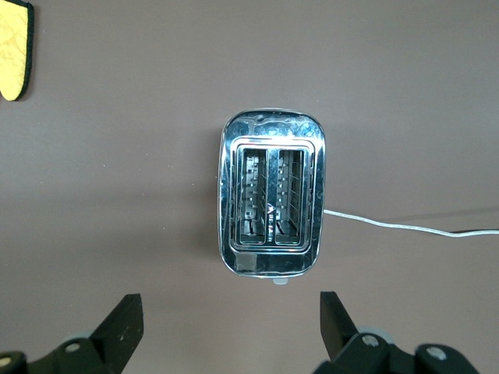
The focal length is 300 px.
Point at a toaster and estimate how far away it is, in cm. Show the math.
Pixel: (272, 202)
Opposite edges: (268, 277), (273, 109)
Apparent span = sqrt((273 - 268)^2 + (277 - 109)^2) = 168 px
Actual span: about 24.8 cm
Distance = focal length * actual span / apparent span = 300 * 24.8 / 168 = 44.3 cm
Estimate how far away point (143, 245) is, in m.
0.622
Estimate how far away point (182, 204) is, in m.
0.615
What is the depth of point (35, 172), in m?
0.598
